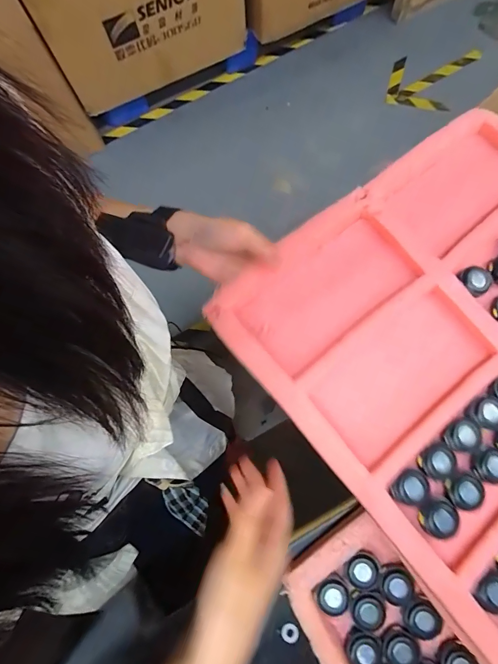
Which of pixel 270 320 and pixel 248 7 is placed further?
pixel 248 7

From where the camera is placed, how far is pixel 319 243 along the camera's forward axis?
319 millimetres

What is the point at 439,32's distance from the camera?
1471 mm

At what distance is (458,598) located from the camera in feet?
0.786

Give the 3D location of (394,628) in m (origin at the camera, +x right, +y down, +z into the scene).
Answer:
(0.123, 0.251, 0.272)

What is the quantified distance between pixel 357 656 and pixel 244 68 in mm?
1798

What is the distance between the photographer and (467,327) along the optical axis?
0.998ft

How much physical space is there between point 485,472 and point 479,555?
0.063 m

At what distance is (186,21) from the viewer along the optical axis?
1.146m

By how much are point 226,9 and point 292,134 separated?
17.36 inches

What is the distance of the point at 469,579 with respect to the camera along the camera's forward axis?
0.244 meters

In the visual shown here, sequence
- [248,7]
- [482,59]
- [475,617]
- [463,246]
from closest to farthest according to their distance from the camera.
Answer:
[475,617]
[463,246]
[248,7]
[482,59]

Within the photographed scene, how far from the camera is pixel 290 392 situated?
27.8 cm

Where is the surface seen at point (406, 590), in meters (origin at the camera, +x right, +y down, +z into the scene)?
(0.134, 0.219, 0.274)

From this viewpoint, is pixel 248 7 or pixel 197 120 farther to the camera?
pixel 197 120

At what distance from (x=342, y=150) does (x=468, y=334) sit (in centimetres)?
134.0

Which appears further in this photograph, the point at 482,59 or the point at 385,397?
the point at 482,59

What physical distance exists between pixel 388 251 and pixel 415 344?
0.297ft

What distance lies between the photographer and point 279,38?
1.348m

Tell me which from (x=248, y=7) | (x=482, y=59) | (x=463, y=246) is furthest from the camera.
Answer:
(x=482, y=59)

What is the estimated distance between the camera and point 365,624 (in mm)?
270

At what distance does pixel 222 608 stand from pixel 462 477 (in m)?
0.209

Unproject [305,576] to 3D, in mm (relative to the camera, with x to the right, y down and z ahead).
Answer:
(50, 212, 284)
